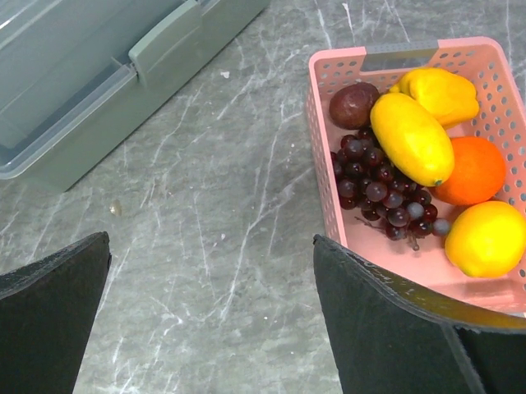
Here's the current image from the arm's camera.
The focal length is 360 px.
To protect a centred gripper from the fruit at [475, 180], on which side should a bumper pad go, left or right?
right
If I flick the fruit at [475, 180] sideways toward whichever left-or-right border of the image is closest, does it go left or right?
right
